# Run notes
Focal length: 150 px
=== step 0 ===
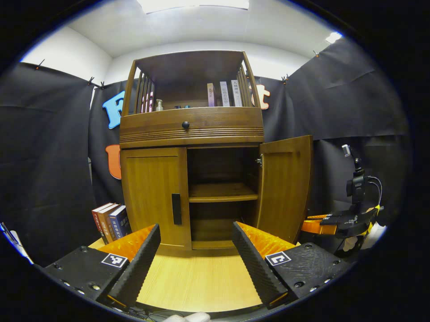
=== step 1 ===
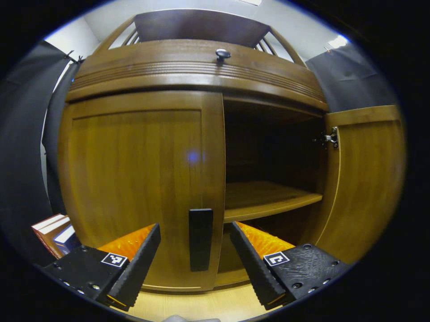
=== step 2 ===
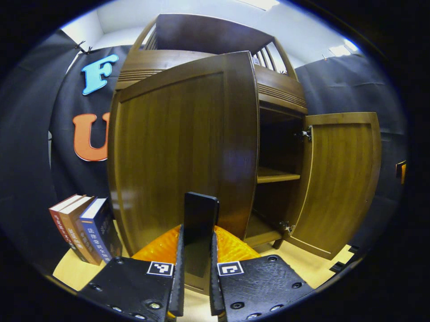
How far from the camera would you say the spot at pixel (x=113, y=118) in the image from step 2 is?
Depth: 21.6 centimeters.
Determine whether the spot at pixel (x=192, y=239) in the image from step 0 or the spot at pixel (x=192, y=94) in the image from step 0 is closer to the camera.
The spot at pixel (x=192, y=239) in the image from step 0 is the nearer one.
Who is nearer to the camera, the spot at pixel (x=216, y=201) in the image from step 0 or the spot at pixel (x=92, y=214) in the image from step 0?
The spot at pixel (x=216, y=201) in the image from step 0, it seems.
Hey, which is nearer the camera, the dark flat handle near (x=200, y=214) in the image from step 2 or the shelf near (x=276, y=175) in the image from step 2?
Looks like the dark flat handle.
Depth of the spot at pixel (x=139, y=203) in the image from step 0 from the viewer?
48.0 centimeters.
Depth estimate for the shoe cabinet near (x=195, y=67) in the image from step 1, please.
It's roughly 16.9 centimeters from the lens.
